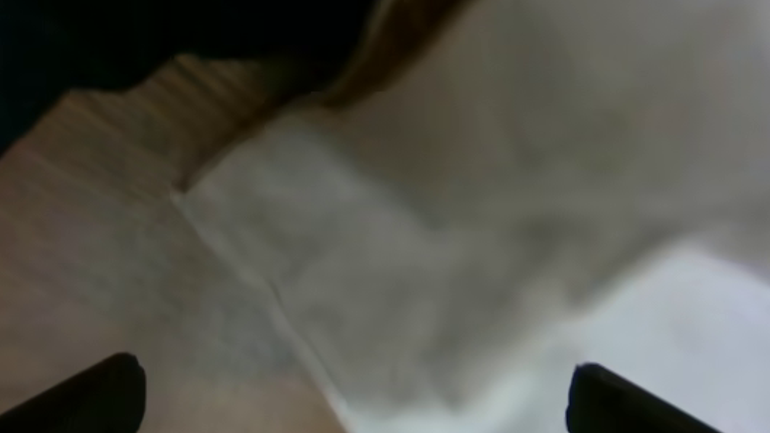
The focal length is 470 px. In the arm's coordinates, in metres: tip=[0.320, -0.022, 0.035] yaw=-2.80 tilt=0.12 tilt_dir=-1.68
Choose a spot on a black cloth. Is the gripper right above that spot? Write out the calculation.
Black cloth: pixel (23, 25)
Spot straight below the gripper: (347, 276)
Gap right in the image ≈ -0.075 m
Gap up in the image ≈ 0.067 m
Image right, in the arm's axes = (cos(yaw), sin(yaw)) = (cos(-2.80), sin(-2.80)) = (-0.942, -0.335)
Image up, in the arm's axes = (-sin(yaw), cos(yaw)) = (0.335, -0.942)
Move = gap right × image right + gap up × image up = -0.075 × (-0.942, -0.335) + 0.067 × (0.335, -0.942) = (0.093, -0.038) m
Goal = tip + move = (0.320, -0.022) + (0.093, -0.038) = (0.413, -0.060) m
Length of the move = √(0.093² + (-0.038)²) = 0.100 m
Lined up (within 0.02 m)? 0.100 ≥ 0.02, so no
